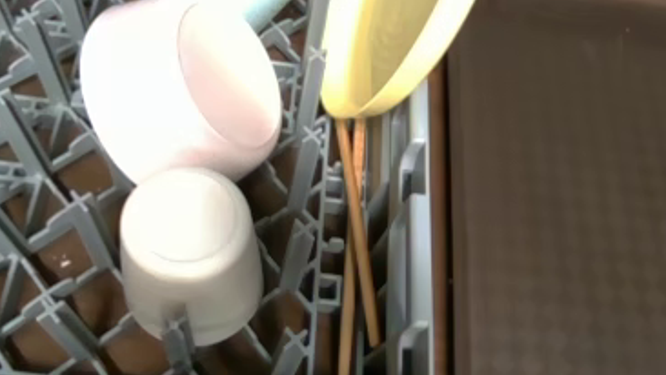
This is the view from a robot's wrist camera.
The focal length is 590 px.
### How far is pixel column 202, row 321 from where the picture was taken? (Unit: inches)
About 11.0 in from the camera.

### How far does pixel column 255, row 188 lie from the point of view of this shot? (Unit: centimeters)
Approximately 38.4 cm.

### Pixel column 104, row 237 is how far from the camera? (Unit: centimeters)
Looks like 30.3 cm.

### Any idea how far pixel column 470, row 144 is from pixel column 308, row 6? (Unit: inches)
Approximately 5.9 in.

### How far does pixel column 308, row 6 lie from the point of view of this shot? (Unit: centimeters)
Roughly 41.2 cm from the viewpoint.

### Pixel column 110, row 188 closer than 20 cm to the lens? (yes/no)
No

